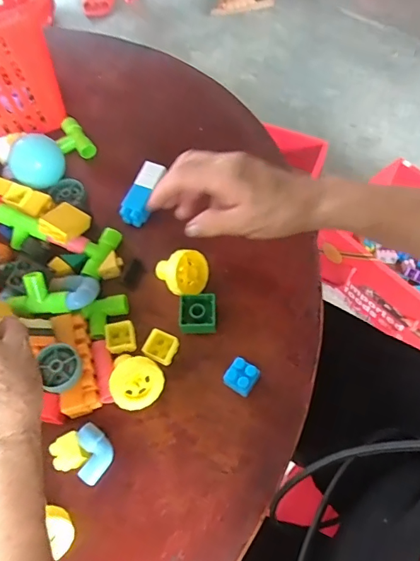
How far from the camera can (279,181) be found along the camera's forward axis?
35.3 centimetres

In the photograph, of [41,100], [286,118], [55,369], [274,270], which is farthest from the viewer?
[286,118]

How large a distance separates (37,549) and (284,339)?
0.255 meters

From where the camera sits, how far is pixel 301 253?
0.447 meters

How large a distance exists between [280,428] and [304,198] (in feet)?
0.619

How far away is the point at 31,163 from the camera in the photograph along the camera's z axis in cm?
50.4

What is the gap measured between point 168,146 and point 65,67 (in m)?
0.207

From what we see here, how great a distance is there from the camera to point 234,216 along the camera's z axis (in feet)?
1.155

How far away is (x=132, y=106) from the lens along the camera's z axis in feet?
1.937

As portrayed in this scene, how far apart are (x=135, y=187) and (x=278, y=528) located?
35.8 centimetres

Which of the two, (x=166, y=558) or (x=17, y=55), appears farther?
(x=17, y=55)

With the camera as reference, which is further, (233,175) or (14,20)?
(14,20)

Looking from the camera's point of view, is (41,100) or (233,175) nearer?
(233,175)

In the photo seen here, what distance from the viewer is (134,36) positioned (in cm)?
171.8

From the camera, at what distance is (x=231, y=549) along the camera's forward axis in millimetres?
339

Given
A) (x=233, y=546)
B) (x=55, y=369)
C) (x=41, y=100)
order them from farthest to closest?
(x=41, y=100) → (x=55, y=369) → (x=233, y=546)

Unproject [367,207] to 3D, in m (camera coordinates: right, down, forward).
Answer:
(0.116, -0.053, 0.333)

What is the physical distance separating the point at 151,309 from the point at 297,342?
0.143 meters

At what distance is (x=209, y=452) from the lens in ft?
1.227

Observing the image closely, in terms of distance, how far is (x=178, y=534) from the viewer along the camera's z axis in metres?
0.347

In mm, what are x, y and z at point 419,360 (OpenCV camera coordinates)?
(218, 83, 472)

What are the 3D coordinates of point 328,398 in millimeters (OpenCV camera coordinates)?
(123, 122, 468)

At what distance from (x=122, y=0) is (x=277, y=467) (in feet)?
7.486
